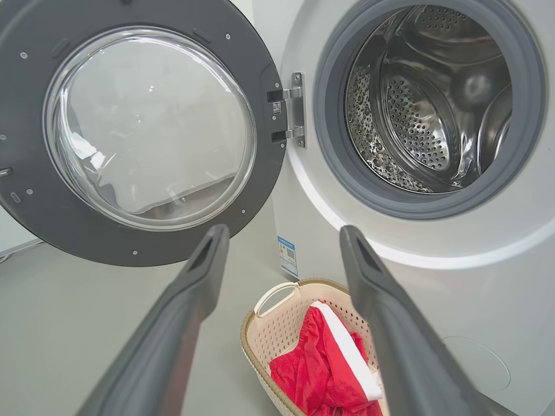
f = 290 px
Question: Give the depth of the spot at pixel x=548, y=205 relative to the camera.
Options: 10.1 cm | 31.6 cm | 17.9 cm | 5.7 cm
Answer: 31.6 cm

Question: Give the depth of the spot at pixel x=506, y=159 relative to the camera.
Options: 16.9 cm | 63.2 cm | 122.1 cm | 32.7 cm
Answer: 32.7 cm

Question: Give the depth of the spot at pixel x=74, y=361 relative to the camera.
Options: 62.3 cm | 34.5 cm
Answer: 62.3 cm

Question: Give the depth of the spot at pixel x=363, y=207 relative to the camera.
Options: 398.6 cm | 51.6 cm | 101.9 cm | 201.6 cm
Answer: 51.6 cm

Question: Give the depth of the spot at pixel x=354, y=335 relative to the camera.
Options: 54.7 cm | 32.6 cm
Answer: 54.7 cm

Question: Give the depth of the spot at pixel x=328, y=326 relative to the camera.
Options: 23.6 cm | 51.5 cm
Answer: 51.5 cm

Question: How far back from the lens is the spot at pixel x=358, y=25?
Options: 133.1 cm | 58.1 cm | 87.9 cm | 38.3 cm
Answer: 38.3 cm

